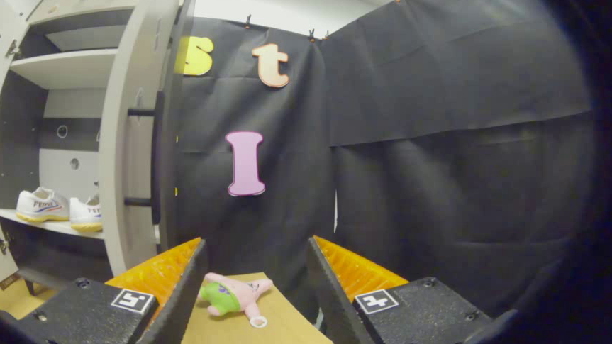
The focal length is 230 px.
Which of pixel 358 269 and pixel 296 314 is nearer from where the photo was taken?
pixel 358 269

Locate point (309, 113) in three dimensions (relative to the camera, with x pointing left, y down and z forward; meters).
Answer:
(-0.025, -0.320, 1.081)

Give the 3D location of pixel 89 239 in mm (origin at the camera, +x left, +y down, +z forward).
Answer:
(642, 269, 431)

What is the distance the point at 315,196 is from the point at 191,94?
2.533 ft

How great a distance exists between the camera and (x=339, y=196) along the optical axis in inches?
43.43

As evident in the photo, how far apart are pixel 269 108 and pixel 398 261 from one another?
94.3 centimetres

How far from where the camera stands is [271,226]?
98.9 centimetres

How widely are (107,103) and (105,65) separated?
0.430 m

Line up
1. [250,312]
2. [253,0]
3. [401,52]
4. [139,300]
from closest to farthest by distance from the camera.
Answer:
[139,300] < [250,312] < [401,52] < [253,0]

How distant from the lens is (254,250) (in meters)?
0.952

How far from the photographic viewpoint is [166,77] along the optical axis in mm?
325

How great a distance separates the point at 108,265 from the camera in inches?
16.64

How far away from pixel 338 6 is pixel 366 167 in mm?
1404

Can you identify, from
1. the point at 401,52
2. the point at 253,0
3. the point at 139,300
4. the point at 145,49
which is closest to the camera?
the point at 139,300

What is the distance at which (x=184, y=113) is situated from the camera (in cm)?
79.6

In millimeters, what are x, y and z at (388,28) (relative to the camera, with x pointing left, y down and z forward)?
(-414, -688, 765)

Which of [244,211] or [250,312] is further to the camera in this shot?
[244,211]

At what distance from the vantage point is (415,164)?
0.772m

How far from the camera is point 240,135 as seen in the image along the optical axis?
894 mm

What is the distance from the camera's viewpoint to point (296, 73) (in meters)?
1.056

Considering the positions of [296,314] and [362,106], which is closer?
[296,314]

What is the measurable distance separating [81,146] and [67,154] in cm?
6.8

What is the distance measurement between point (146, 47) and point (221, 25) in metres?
1.016
